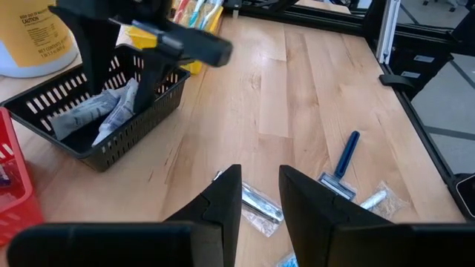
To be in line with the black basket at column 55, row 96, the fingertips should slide 20.8 centimeters to the left.
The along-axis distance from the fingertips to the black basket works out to 15.6 centimeters.
